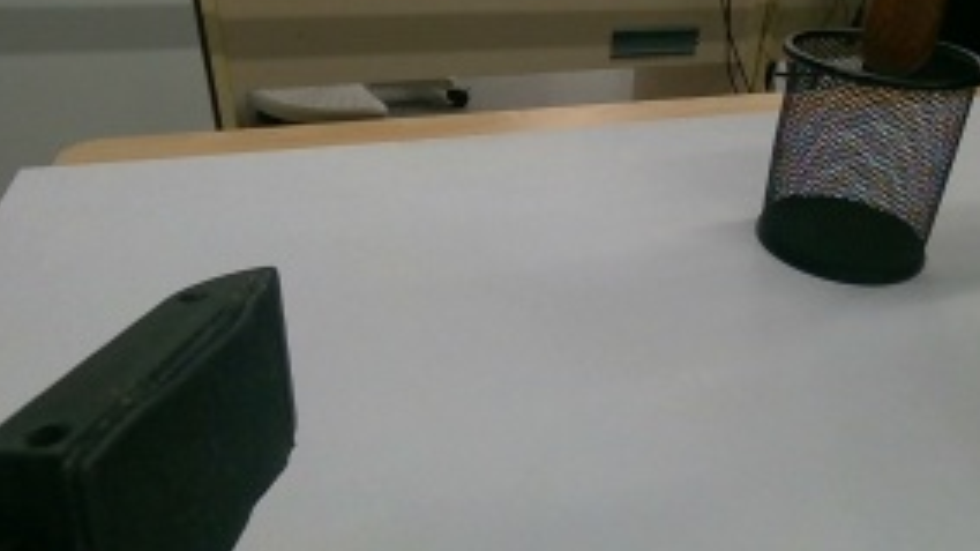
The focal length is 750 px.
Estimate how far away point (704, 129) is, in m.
0.52
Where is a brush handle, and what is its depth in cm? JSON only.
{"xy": [905, 15], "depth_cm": 33.1}
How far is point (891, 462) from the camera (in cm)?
24.8
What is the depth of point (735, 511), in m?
0.23
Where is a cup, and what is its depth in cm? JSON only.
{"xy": [870, 129], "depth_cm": 31.6}
